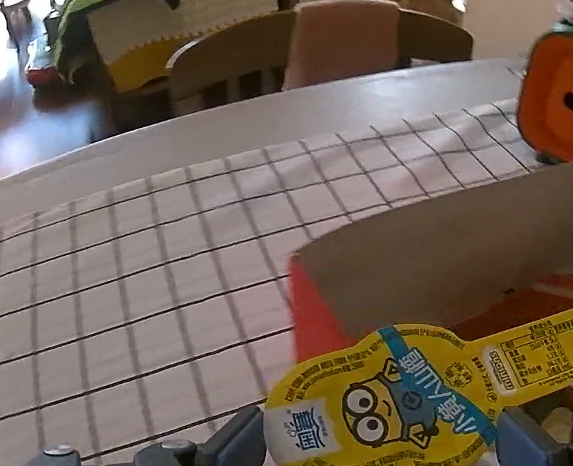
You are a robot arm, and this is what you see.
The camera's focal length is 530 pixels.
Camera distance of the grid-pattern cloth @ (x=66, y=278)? about 16.4 in
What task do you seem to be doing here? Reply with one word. Packing
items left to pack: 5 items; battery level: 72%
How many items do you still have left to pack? I have 5 items left to pack.
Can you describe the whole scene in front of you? A yellow packet with cartoon characters on it is held at the bottom of the view, by an open box with a red outer side. The box stands on a white cloth with a dark grid pattern, and there are chairs in the background.
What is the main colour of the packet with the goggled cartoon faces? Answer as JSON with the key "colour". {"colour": "yellow"}
